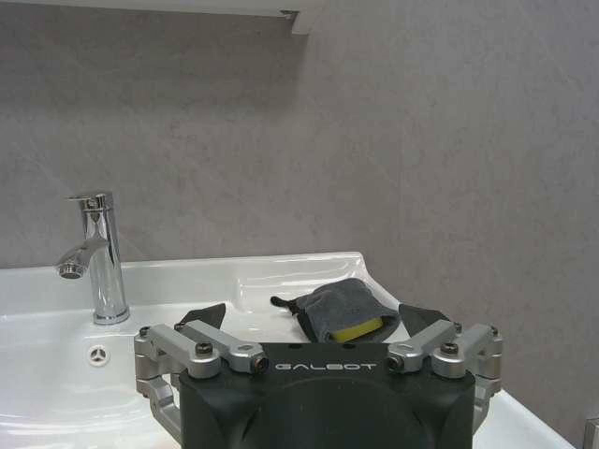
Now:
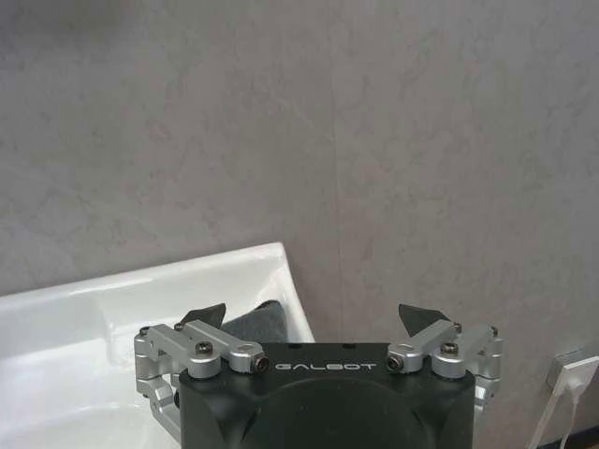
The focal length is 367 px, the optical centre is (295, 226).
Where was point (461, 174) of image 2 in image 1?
[486, 223]
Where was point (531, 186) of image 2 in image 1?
[540, 241]
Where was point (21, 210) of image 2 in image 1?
[204, 202]
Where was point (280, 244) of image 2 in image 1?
[359, 253]
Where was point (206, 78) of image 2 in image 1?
[328, 138]
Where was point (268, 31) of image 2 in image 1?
[367, 117]
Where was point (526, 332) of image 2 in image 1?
[554, 382]
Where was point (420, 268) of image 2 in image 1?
[457, 296]
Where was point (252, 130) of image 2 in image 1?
[349, 173]
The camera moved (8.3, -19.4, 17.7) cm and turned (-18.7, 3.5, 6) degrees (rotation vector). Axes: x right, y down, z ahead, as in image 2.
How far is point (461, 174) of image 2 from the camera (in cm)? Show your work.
Match in image 1: (486, 223)
Lens distortion: small
Without the rotation = (486, 223) rotated by (18.7, -3.5, -6) degrees = (462, 80)
Shift in y = 80 - 174 = -94 px
Pixels from centre = 80 - 226 = -146 px
Depth = (focal length * move down - pixels from centre * move ahead) / shift = (367 * (-19.4) - (-146) * 17.7) / (-94) = (-7119.8 - (-2584.2)) / (-94) = -4535.6 / (-94) = 48.3 cm
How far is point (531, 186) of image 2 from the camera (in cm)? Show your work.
Match in image 1: (540, 241)
Lens distortion: small
Without the rotation = (540, 241) rotated by (18.7, -3.5, -6) degrees = (514, 95)
Shift in y = 95 - 186 = -91 px
Pixels from centre = 95 - 226 = -131 px
Depth = (focal length * move down - pixels from centre * move ahead) / shift = (367 * (-19.4) - (-131) * 17.7) / (-91) = (-7119.8 - (-2318.7)) / (-91) = -4801.1 / (-91) = 52.8 cm
